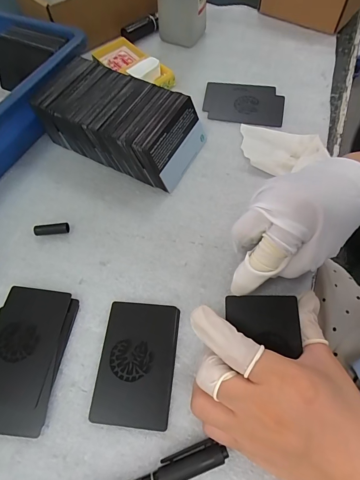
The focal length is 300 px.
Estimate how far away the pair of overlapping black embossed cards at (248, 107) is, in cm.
36.9
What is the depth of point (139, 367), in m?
0.227
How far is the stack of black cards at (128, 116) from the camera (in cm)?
31.7
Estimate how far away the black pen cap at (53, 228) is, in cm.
28.3
